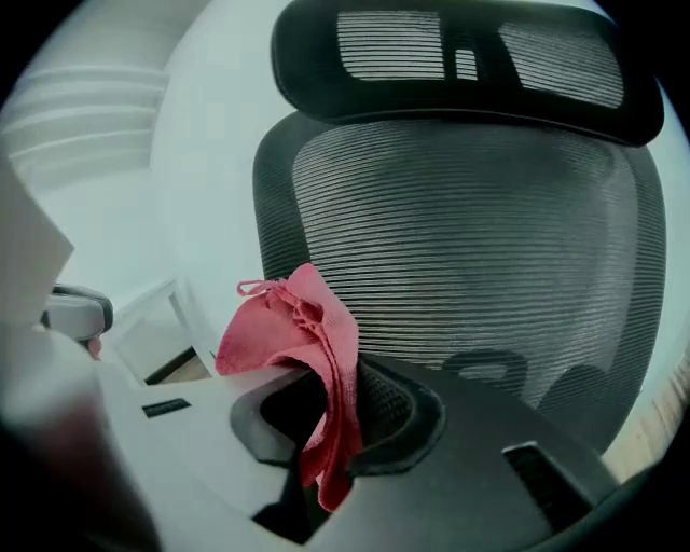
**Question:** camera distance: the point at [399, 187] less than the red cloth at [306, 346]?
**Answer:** no

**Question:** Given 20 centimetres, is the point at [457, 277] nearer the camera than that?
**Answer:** yes

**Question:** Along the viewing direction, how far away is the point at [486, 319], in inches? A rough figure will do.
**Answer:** approx. 4 inches

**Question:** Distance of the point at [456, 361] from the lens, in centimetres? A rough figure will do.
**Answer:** approx. 12 centimetres

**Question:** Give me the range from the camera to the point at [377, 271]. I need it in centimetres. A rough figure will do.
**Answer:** approx. 14 centimetres

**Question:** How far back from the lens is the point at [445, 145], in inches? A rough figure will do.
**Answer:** approx. 4 inches

